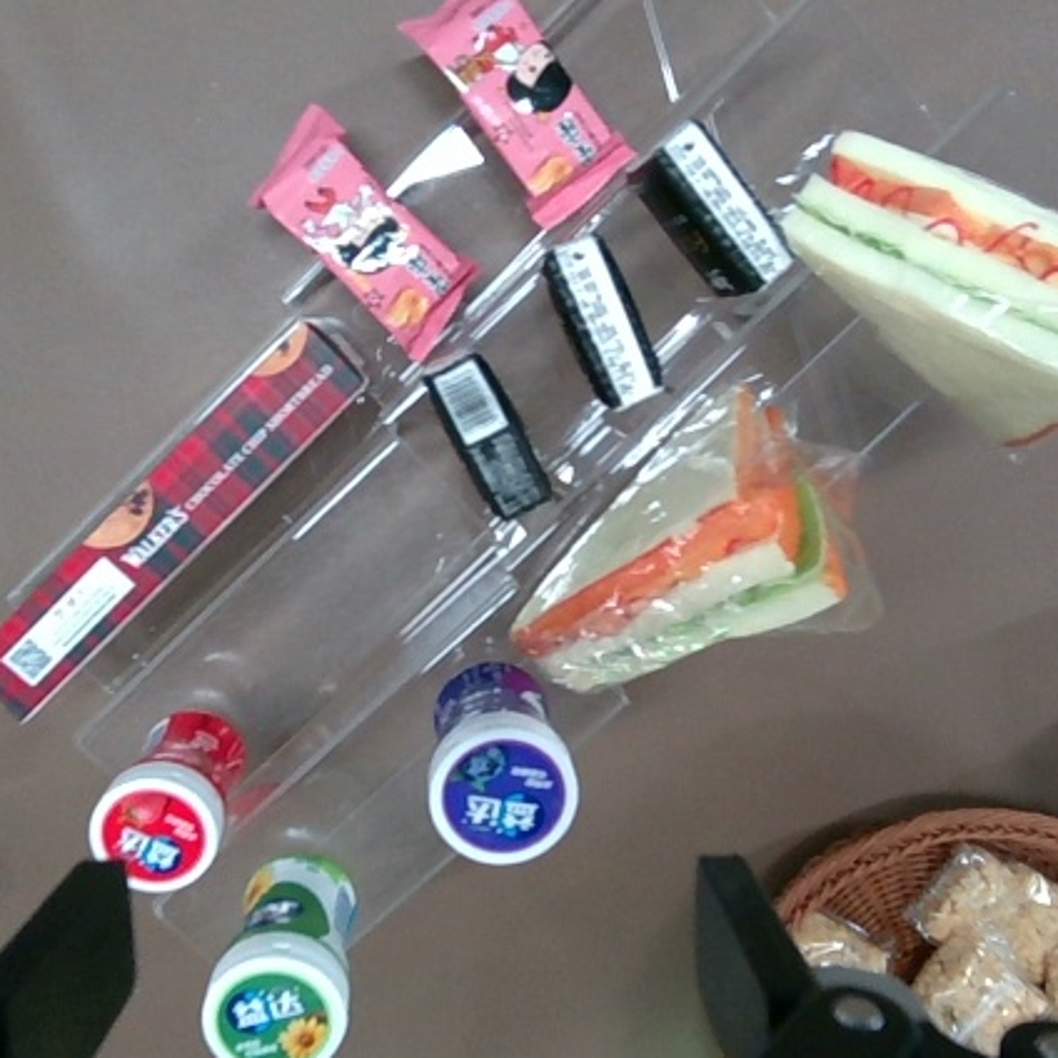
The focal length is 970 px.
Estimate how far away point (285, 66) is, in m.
0.510
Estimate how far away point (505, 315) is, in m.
0.528
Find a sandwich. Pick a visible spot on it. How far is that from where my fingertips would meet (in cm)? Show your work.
Where the fingertips would meet: at (422, 866), depth ≈ 15.5 cm
Sandwich: at (1029, 315), depth ≈ 32.6 cm
Ahead = object depth - fingertip depth = 32.6 - 15.5 = 17.1 cm
Right of the fingertips ≈ 19.6 cm
Down from the fingertips ≈ -12.9 cm
Total distance = √(ahead² + right² + down²) = √(17.1² + 19.6² + (-12.9)²) = 29.0 cm
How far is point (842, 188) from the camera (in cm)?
37.7
